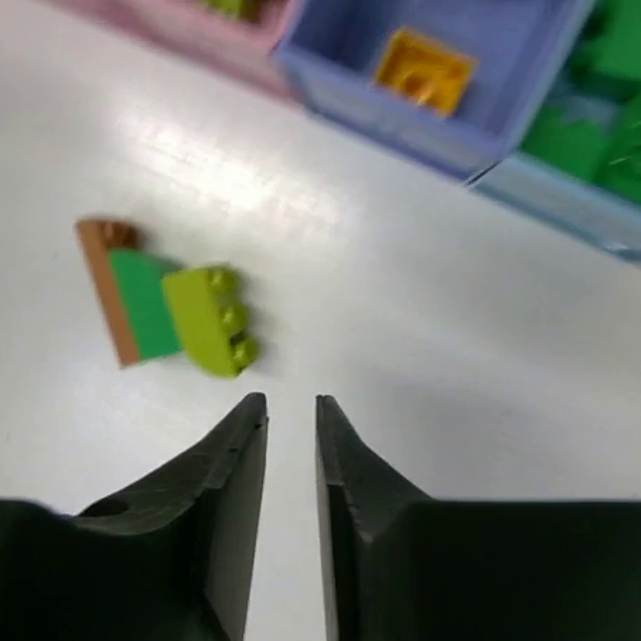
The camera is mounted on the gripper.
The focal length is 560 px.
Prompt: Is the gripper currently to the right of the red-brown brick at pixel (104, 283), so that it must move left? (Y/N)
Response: Y.

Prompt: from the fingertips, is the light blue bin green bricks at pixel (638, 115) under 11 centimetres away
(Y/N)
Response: N.

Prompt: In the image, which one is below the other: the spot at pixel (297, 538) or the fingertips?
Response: The spot at pixel (297, 538).

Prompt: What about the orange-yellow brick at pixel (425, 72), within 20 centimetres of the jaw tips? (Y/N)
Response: Y.

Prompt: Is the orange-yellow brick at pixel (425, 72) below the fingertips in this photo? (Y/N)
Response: N.

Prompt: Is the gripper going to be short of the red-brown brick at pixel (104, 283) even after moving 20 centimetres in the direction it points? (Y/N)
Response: N.

